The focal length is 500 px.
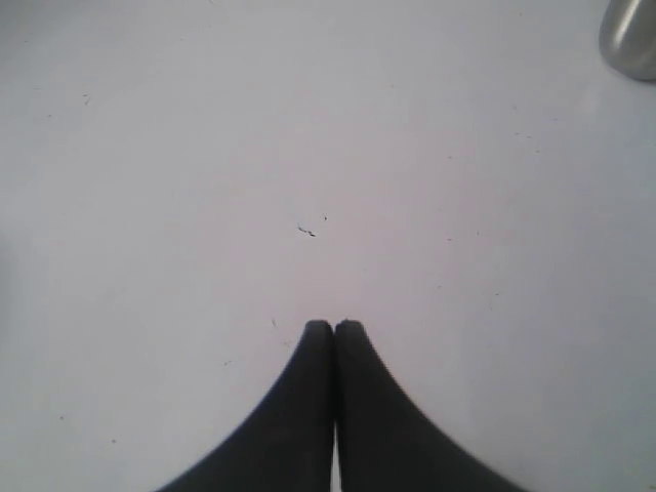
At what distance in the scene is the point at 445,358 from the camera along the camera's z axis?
0.929ft

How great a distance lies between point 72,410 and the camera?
28.7 centimetres

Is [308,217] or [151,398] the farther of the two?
[308,217]

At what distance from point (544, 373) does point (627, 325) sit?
0.189ft

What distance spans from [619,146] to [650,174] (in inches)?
1.19

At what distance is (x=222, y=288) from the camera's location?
0.325m

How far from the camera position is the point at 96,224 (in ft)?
1.207

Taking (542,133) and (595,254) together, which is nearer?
(595,254)

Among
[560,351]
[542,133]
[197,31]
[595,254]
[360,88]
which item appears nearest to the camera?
[560,351]

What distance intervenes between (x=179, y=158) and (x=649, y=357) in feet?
1.117

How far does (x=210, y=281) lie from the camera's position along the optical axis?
12.96 inches

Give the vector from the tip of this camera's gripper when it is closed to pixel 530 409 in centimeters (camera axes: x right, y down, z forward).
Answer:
(10.4, 6.4, 14.3)

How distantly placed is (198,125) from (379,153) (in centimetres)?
15.6

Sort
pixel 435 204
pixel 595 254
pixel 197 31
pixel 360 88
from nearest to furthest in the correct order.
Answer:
pixel 595 254
pixel 435 204
pixel 360 88
pixel 197 31

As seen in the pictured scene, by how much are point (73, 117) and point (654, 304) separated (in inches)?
18.13

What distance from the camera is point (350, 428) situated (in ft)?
0.252

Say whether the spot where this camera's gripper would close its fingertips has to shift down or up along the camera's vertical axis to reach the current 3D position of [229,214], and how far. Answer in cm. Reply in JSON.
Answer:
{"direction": "up", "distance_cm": 3.8}

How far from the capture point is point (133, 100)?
45.4cm

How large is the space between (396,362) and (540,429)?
0.078 m

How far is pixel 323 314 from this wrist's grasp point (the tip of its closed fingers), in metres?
0.188

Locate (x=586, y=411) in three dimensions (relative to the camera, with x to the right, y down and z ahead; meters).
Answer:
(0.133, 0.096, 0.259)

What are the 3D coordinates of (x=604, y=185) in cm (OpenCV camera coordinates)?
(18.8, -2.6, 34.5)

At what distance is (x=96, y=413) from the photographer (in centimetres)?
28.5

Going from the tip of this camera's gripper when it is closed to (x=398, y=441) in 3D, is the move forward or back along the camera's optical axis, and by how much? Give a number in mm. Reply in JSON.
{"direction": "back", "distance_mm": 49}

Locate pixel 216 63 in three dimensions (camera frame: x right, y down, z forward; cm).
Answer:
(-10.3, -15.1, 47.7)

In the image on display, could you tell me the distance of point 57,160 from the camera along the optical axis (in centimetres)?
41.5

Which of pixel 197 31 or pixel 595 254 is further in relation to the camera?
pixel 197 31
